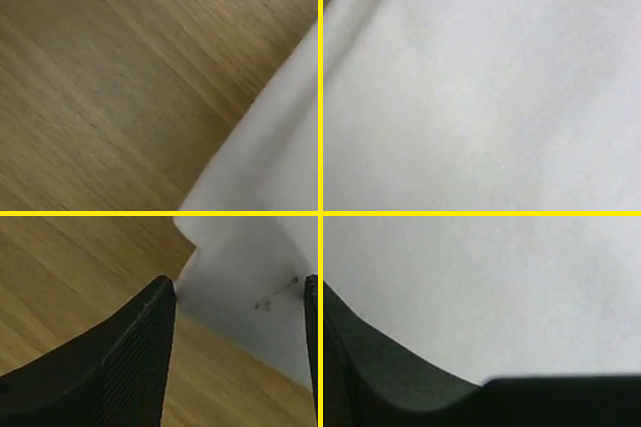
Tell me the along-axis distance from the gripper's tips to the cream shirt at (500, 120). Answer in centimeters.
4.0 cm
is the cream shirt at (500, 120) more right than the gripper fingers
yes
